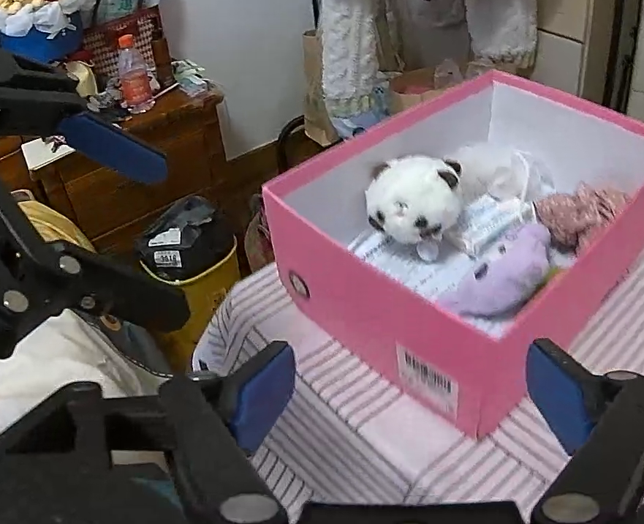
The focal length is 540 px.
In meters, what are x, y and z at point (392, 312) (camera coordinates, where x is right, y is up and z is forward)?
(0.041, -0.030, 0.323)

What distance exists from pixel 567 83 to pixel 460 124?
38.25 inches

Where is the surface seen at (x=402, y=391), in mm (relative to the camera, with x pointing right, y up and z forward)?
(56, -93, 379)

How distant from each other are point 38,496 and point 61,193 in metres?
1.186

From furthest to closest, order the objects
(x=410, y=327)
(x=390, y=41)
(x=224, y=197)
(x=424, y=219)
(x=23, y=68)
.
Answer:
(x=390, y=41) → (x=224, y=197) → (x=424, y=219) → (x=410, y=327) → (x=23, y=68)

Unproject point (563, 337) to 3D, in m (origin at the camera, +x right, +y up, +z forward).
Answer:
(0.168, -0.055, 0.355)

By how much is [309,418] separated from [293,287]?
10.6 cm

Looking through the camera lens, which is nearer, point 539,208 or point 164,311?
point 164,311

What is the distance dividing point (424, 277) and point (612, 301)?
0.537 ft

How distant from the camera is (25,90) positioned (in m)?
0.206

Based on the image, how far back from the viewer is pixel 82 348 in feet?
2.560

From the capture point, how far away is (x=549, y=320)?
310 millimetres

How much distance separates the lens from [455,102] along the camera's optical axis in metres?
0.494

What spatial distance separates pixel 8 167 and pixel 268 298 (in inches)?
37.02

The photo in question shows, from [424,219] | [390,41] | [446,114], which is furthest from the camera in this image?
[390,41]

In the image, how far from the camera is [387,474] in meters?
0.341

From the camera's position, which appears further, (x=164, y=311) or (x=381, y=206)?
(x=381, y=206)

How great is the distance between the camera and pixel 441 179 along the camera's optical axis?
0.423m

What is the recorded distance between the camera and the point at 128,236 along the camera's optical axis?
4.106 feet

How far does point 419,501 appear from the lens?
0.323m

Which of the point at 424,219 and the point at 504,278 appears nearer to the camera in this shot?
the point at 504,278

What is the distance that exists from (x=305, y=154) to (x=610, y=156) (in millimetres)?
1514

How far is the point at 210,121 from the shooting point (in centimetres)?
122.3
